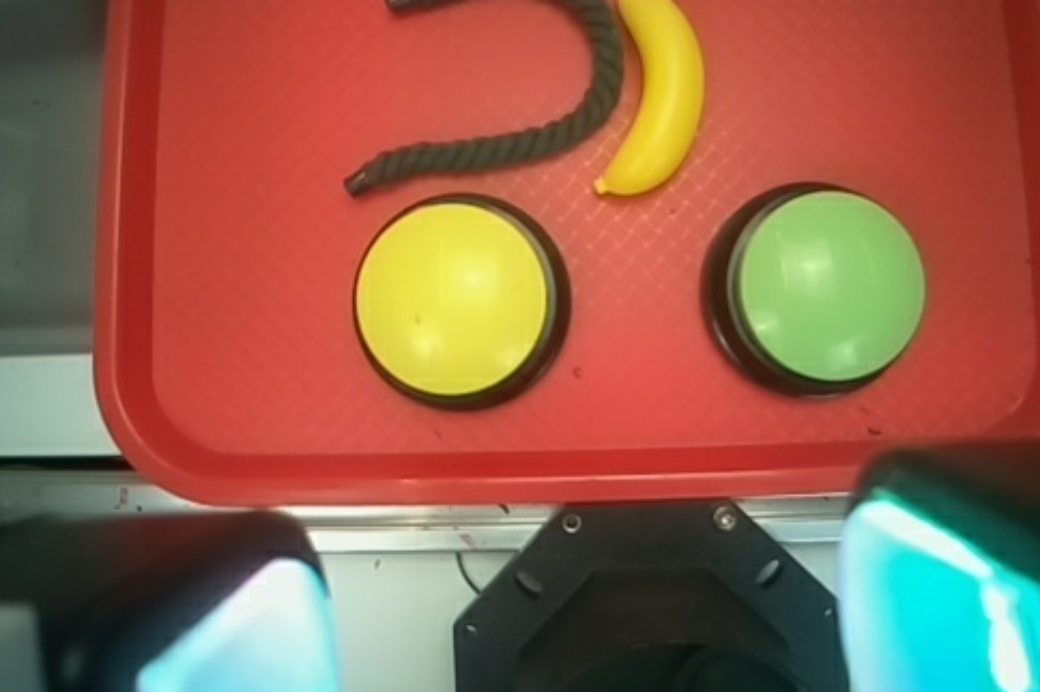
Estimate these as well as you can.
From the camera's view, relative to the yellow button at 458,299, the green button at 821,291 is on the right.
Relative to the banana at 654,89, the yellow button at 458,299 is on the left in the image.
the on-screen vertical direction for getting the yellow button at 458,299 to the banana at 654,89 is up
